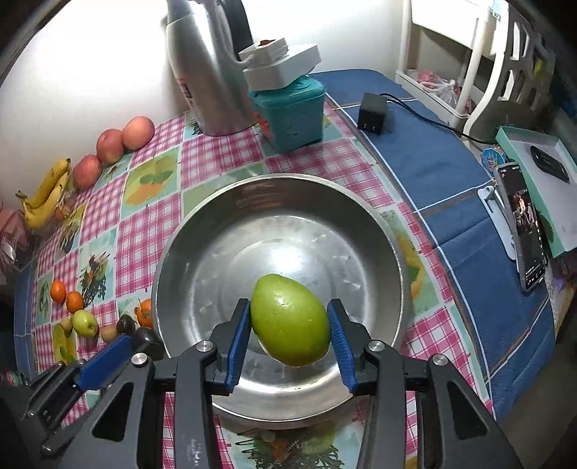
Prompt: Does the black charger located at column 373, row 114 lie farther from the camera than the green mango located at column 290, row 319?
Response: yep

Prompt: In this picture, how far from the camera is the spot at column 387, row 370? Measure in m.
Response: I'd say 0.063 metres.

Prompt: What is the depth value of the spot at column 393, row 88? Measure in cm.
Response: Estimated at 34.0 centimetres.

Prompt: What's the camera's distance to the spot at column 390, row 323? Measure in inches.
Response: Maybe 6.2 inches.

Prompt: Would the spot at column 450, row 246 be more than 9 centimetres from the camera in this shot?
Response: yep

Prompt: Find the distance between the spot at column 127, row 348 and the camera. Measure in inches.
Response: 4.4 inches.

